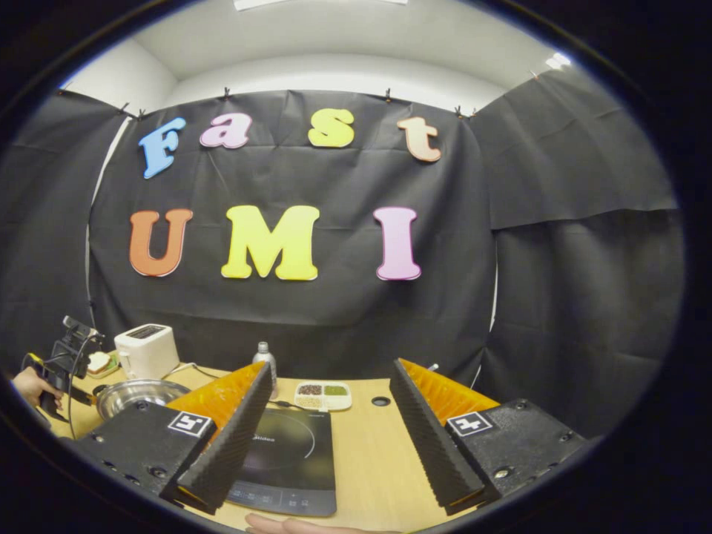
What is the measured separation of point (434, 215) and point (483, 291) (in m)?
0.41

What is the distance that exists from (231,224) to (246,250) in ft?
0.47

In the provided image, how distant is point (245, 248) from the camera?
822 millimetres

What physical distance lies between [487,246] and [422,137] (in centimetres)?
64.1

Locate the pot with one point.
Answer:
[138,393]

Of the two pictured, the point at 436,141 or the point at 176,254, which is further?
the point at 436,141

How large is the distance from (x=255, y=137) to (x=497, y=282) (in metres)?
1.27

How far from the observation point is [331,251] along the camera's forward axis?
2.840 ft

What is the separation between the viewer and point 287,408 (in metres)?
0.51

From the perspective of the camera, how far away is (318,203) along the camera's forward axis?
2.897ft

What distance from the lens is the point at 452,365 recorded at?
874 mm

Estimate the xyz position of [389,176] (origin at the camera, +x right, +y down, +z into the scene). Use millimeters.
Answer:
(147, -423, 909)

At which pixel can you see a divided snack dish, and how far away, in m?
(322,397), 0.575 m

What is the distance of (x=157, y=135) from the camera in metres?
0.71

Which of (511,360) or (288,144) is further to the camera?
(288,144)

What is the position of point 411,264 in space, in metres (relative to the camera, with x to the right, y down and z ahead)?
(0.205, -0.011, 0.862)

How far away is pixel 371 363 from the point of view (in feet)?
2.77

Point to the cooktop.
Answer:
[286, 460]

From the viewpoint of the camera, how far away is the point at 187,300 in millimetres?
733
